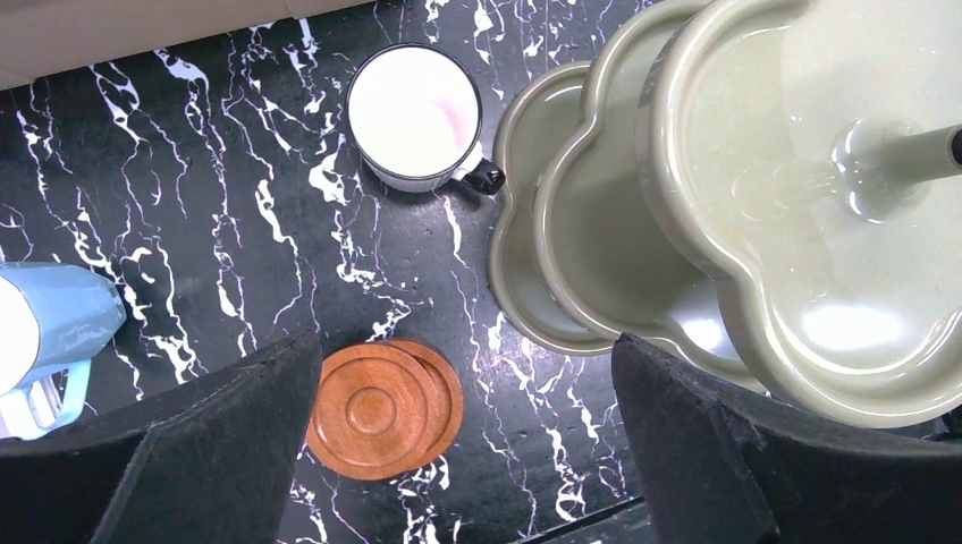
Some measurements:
If something is placed just right of the white mug in the picture, is it on the side of the white mug that faces the white-and-blue cup? no
With y pointing up, when moving the mouse from the white mug to the white-and-blue cup, is the vertical offset negative or positive? negative
If a laser pointer's dot moved from the white-and-blue cup to the white mug on a screen displaying this picture, would it travel left or right? right
